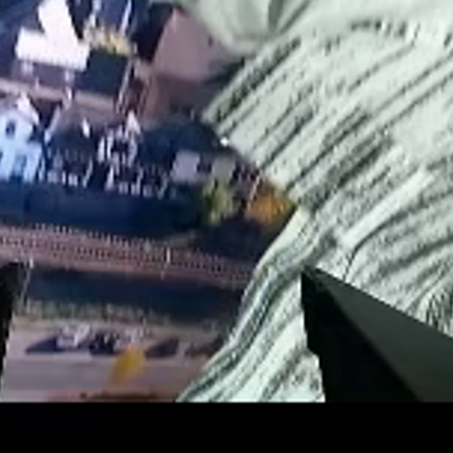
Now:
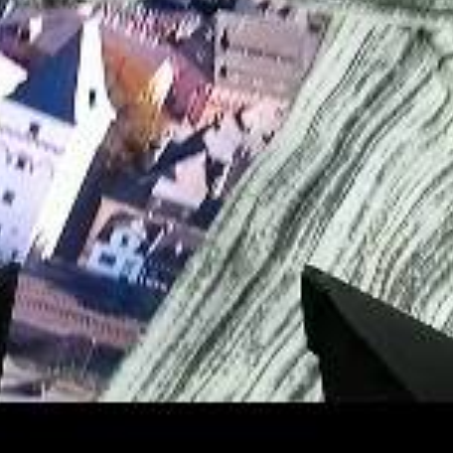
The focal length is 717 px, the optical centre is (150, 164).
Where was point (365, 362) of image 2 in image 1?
on the gripper
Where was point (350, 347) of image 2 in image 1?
on the gripper
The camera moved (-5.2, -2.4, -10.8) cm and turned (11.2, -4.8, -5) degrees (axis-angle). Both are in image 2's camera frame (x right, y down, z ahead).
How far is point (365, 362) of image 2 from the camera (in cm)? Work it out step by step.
Match in image 1: it moves with the camera, so can't triangulate
Depth ≈ 10.5 cm
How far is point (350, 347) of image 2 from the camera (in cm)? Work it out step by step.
Match in image 1: it moves with the camera, so can't triangulate
Depth ≈ 10.7 cm
